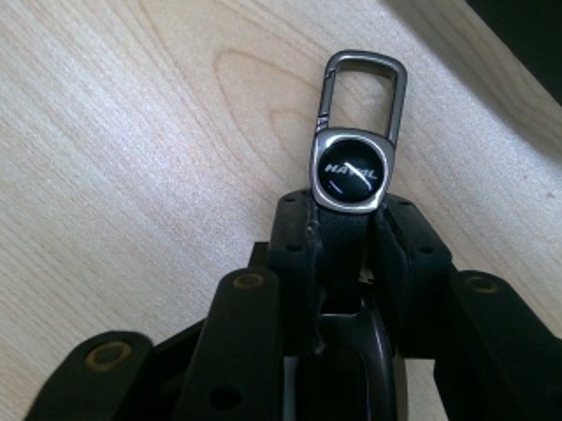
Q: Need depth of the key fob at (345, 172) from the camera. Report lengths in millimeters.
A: ~80 millimeters.
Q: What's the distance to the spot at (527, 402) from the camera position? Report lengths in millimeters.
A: ~42 millimeters.
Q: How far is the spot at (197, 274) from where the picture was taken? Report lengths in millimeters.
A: ~115 millimeters.
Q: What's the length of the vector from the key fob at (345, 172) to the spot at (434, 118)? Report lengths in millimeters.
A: ~40 millimeters.
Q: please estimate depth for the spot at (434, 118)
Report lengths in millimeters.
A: ~102 millimeters.
